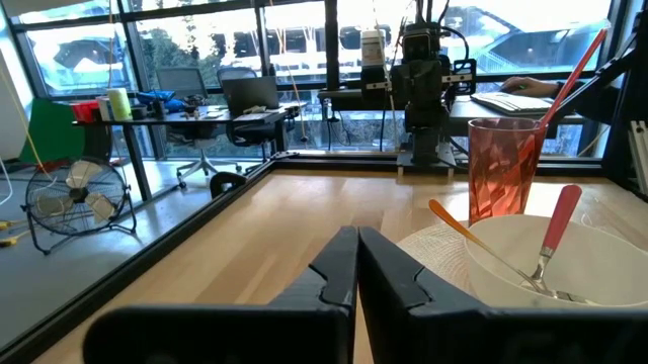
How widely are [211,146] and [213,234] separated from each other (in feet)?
9.482

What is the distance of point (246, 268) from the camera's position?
0.420 metres

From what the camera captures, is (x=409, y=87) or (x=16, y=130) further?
(x=16, y=130)

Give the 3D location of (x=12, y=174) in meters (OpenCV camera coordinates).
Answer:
(-3.389, -0.120, 3.499)

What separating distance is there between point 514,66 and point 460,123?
2561 mm

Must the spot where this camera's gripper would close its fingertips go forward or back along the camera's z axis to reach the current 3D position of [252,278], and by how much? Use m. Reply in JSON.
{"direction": "forward", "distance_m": 0.289}

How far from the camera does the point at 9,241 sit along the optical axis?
7.807ft

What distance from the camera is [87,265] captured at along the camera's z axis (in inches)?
80.44

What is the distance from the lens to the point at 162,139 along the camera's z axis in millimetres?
3627

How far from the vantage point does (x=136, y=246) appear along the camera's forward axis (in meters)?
2.228

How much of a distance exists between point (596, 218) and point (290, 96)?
311.6 cm

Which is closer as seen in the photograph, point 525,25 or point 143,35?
point 525,25

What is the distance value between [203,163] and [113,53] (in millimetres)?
1597

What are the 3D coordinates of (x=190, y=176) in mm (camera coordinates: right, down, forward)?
(-1496, -100, 3593)

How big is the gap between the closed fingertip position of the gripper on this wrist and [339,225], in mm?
406

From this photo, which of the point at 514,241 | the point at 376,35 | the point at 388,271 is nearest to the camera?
the point at 388,271

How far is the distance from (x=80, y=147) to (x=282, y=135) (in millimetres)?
2268

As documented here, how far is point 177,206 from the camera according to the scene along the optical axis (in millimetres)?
2835

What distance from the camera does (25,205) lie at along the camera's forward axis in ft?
7.379

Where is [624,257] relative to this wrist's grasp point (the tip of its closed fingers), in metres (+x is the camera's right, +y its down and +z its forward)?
(0.251, 0.044, 0.176)

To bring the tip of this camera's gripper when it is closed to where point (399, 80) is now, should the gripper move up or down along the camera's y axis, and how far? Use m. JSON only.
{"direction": "up", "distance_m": 0.200}

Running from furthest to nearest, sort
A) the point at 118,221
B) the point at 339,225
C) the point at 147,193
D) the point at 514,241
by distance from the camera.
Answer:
1. the point at 147,193
2. the point at 118,221
3. the point at 339,225
4. the point at 514,241

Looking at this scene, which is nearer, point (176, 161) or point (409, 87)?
point (409, 87)

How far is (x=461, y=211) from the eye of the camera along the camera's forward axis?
1.752ft

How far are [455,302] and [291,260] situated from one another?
388 mm

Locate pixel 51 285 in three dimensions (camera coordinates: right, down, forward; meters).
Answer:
(-1.581, 0.574, 1.857)

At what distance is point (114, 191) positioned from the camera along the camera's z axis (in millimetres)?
2519
